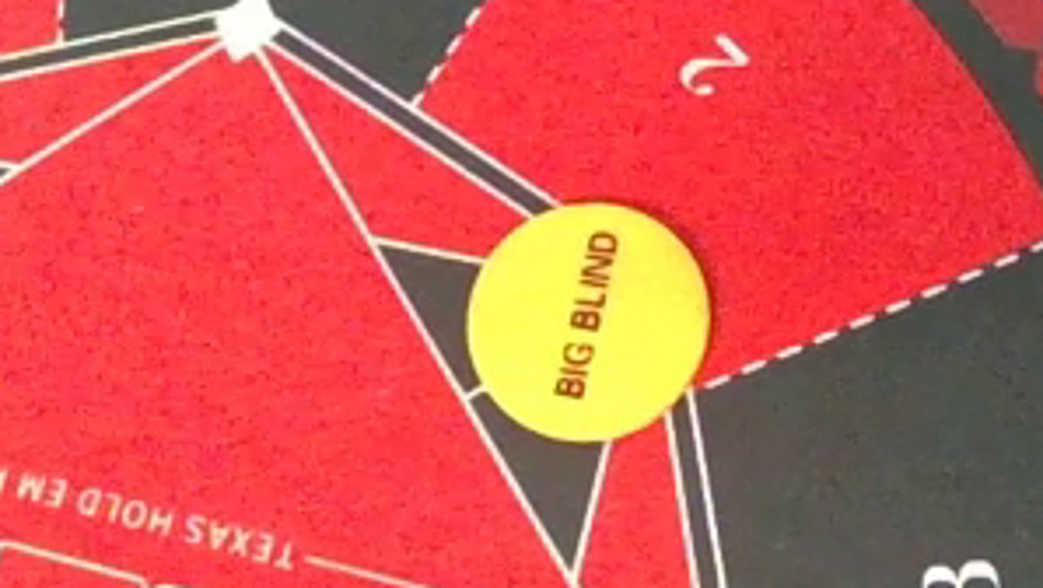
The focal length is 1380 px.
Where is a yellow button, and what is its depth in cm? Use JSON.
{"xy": [586, 309], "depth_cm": 27.4}
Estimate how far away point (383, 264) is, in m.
0.29
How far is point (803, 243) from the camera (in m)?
0.27
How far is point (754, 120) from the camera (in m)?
0.28
